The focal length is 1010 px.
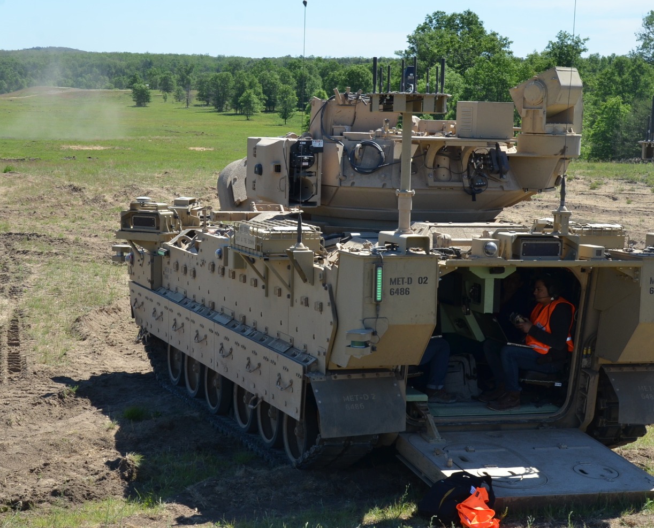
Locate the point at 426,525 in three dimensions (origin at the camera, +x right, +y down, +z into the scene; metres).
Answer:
(0.85, 2.23, 8.58)

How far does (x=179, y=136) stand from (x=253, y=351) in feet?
171

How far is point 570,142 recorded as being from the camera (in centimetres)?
1117

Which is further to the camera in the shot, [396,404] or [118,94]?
[118,94]

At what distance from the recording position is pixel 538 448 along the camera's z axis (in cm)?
984

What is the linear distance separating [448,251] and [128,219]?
20.1ft

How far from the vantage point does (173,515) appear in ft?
29.7

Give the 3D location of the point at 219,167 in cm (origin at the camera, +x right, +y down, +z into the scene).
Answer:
(-438, -394, 4109)

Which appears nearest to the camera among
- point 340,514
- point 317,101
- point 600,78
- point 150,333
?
point 340,514

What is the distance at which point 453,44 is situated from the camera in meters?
60.7

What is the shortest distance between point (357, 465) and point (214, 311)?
324 centimetres

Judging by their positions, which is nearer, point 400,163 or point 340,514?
point 340,514

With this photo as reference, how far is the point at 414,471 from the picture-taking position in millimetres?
9438

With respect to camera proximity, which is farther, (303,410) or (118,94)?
(118,94)

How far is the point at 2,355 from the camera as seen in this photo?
592 inches

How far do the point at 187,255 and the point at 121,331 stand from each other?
168 inches

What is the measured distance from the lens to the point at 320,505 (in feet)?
30.6

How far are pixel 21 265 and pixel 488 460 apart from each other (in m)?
15.8

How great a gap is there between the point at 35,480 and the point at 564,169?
6.57m

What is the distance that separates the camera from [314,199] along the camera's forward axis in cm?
1152

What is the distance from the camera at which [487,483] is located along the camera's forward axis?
8648 mm

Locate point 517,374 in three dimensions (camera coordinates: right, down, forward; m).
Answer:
(1.99, 1.16, 10.49)

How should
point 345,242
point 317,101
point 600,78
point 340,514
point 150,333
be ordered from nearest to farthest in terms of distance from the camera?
point 340,514, point 345,242, point 317,101, point 150,333, point 600,78
